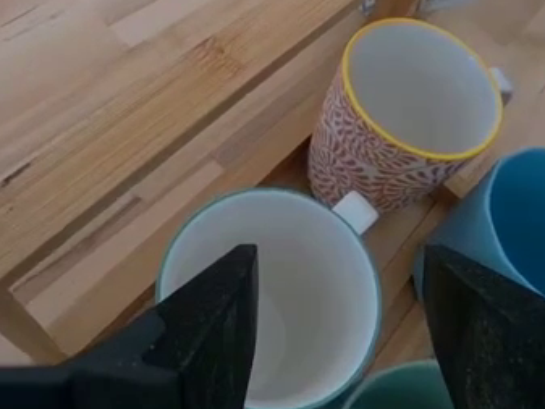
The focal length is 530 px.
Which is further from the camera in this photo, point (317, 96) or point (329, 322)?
point (317, 96)

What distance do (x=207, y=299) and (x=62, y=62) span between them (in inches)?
12.11

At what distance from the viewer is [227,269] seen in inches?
3.68

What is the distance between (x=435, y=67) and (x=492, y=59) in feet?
0.647

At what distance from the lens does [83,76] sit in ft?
1.111

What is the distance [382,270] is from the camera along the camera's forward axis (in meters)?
0.331

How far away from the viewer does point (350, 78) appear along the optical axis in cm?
24.2

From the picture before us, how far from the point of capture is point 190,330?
70 millimetres

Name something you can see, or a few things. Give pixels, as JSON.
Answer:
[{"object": "white mug", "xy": [274, 293]}]

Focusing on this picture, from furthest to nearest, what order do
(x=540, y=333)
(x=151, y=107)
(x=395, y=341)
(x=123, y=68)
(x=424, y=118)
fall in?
(x=123, y=68), (x=395, y=341), (x=424, y=118), (x=151, y=107), (x=540, y=333)

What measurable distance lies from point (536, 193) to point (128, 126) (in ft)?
0.783

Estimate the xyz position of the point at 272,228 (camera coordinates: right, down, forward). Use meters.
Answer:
(0.000, 0.010, 0.217)

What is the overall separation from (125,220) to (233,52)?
169mm

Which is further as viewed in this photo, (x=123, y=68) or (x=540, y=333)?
(x=123, y=68)

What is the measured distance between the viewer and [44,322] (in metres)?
0.277

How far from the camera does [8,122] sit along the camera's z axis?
1.036ft

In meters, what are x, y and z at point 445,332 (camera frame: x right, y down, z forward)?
(0.031, 0.023, 0.093)

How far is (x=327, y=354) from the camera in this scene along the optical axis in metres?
0.203
